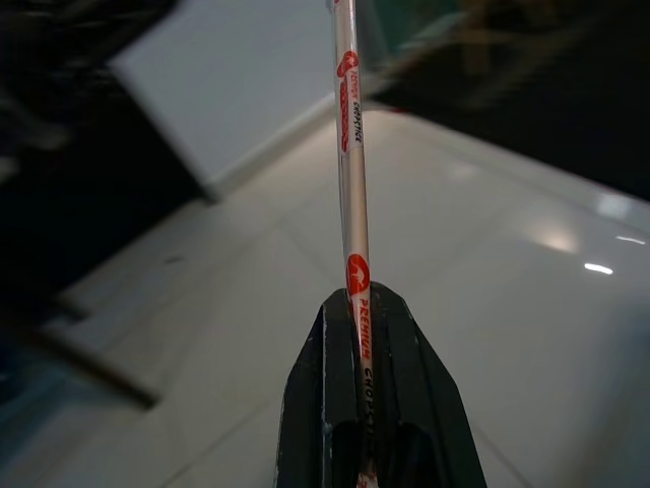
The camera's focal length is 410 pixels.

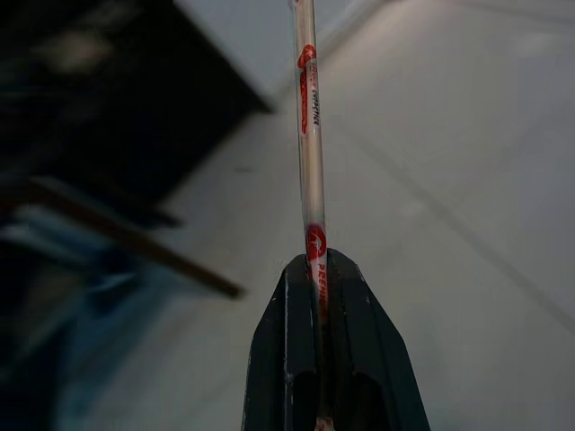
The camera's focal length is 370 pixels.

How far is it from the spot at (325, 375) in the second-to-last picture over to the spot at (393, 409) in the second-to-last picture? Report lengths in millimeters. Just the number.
13
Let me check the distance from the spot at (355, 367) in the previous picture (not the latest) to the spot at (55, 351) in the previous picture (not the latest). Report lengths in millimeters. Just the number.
1010
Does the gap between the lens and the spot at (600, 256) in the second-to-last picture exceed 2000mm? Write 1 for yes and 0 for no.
0
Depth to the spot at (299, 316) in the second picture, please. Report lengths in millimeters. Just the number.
77
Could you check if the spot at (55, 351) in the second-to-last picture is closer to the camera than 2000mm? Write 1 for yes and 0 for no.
1
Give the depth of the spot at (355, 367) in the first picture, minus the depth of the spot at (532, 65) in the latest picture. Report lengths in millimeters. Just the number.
-836
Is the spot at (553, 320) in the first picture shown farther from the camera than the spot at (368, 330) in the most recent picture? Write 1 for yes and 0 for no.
1
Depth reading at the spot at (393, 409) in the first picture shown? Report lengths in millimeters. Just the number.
68
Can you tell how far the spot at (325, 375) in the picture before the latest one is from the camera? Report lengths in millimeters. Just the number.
74
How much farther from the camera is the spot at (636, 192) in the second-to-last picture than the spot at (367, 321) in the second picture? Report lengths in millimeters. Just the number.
841
